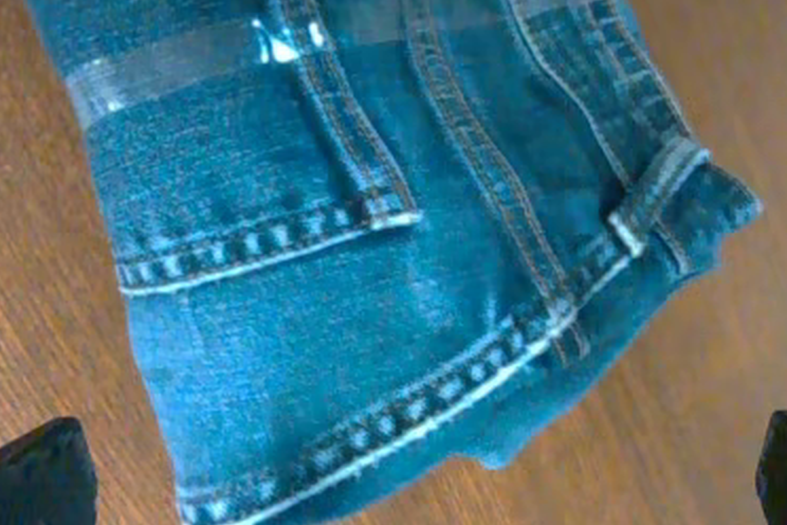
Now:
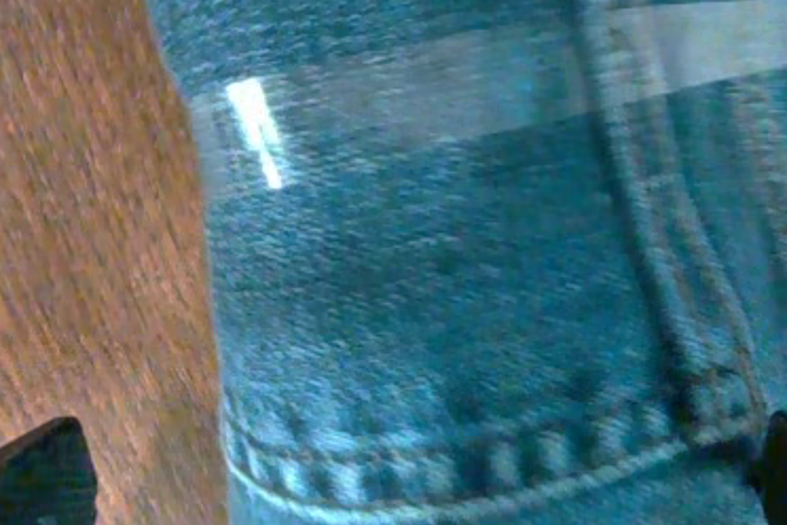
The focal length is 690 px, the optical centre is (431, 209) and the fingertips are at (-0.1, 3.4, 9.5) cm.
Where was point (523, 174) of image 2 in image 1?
[239, 92]
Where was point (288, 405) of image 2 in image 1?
[135, 229]
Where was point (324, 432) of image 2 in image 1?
[155, 240]
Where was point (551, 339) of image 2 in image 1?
[267, 174]
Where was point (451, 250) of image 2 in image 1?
[203, 133]
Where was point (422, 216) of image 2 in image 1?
[186, 118]
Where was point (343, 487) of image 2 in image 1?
[170, 269]
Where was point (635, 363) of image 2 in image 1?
[321, 185]
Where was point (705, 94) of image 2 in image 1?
[377, 50]
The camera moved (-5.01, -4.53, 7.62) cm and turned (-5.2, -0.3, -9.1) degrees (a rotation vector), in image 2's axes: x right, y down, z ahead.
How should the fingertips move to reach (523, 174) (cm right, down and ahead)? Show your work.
Same point in image 1: (239, 92)
Lens distortion: small
Without the rotation = (239, 92) rotated by (5.2, 0.3, 9.1) degrees = (265, -3)
Parallax in x = 265 - 523 = -258 px
Pixels from centre = 265 - 431 = -166 px
Depth = (focal length × move right - pixels from centre × move ahead) / parallax = (690 × (-5.01) - (-166) × 7.62) / (-258) = (-3456.9 - (-1264.92)) / (-258) = -2191.98 / (-258) = 8.5 cm
Right of the camera = (x - centre x) × depth / focal length = (523 - 431) × 8.5 / 690 = 1.1 cm
Down from the camera = (y - centre y) × depth / focal length = (174 - 209) × 8.5 / 690 = -0.4 cm
From the fingertips = (right, down, depth) - fingertips = (1.1, -0.4, 8.5) - (-0.1, 3.4, 9.5) = (1.2, -3.8, -1.0) cm
Between the fingers? no
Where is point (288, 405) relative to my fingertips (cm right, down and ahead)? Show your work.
Same point in image 1: (135, 229)
Lens distortion: small
Without the rotation = (135, 229) rotated by (5.2, 0.3, 9.1) degrees = (143, 120)
Parallax in y = 120 - 405 = -285 px
Pixels from centre = 120 - 209 = -89 px
Depth = (focal length × move down - pixels from centre × move ahead) / parallax = (690 × (-4.53) - (-89) × 7.62) / (-285) = (-3125.7 - (-678.18)) / (-285) = -2447.52 / (-285) = 8.6 cm
Right of the camera = (x - centre x) × depth / focal length = (288 - 431) × 8.6 / 690 = -1.8 cm
Down from the camera = (y - centre y) × depth / focal length = (405 - 209) × 8.6 / 690 = 2.4 cm
From the fingertips = (right, down, depth) - fingertips = (-1.8, 2.4, 8.6) - (-0.1, 3.4, 9.5) = (-1.7, -1.0, -0.9) cm
Between the fingers? maybe
